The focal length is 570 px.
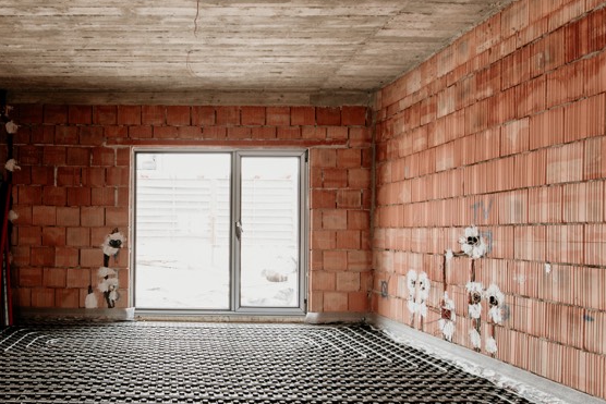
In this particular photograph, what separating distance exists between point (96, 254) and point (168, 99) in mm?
1733

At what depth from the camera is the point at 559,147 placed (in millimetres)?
3444

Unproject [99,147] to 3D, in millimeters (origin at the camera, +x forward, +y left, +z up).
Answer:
(5625, 2062, 558)

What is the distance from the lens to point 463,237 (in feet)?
14.4

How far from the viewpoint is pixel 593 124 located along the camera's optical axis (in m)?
3.22

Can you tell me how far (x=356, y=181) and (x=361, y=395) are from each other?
3.14 meters

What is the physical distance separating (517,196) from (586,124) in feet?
2.24

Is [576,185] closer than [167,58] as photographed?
Yes

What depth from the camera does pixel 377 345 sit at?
4799mm

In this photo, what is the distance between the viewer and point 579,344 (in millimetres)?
3222

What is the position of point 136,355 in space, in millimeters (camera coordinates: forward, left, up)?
(4000, 1212, -1122)

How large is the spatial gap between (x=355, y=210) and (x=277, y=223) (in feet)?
2.66

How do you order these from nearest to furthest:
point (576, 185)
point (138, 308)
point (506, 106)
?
1. point (576, 185)
2. point (506, 106)
3. point (138, 308)

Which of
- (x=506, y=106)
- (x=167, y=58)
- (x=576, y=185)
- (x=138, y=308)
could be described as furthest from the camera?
(x=138, y=308)

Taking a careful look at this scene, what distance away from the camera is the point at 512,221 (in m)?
3.85

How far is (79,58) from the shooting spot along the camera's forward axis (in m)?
4.62

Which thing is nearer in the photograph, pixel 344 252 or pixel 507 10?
pixel 507 10

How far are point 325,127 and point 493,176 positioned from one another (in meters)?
2.30

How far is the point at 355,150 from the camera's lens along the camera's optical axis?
612 centimetres

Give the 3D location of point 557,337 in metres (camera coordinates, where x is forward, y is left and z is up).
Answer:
(3.38, -1.36, -0.75)

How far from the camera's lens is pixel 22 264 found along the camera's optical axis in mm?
5397

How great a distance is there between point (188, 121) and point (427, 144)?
92.0 inches

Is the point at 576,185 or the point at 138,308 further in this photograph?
the point at 138,308
